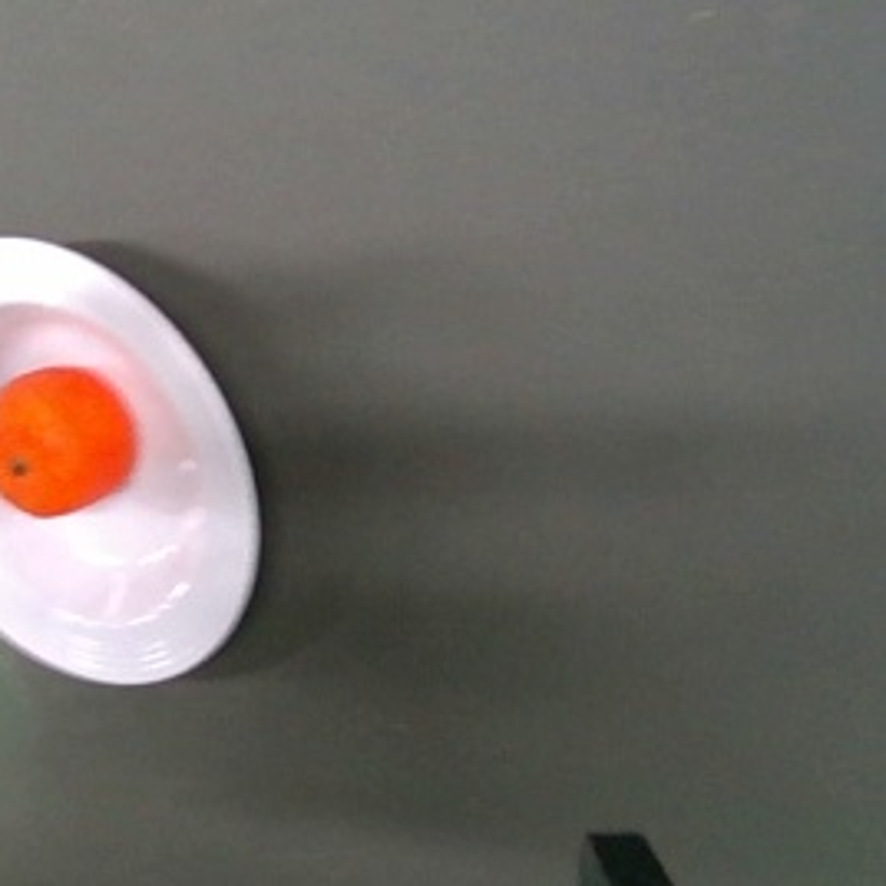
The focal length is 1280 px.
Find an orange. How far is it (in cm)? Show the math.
Location: (61, 431)
Edge pixels: (23, 375), (87, 503)
Size in pixels = sqrt((87 - 23)^2 + (503 - 375)^2) = 143 px
Physical size ≈ 6.2 cm
Distance = focal length * physical size / size in pixels = 1280 * 6.2 / 143 = 55.5 cm
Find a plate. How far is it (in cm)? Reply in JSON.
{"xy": [117, 590], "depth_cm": 60.5}
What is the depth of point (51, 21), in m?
0.530
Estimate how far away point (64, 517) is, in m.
0.617
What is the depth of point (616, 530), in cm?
47.3
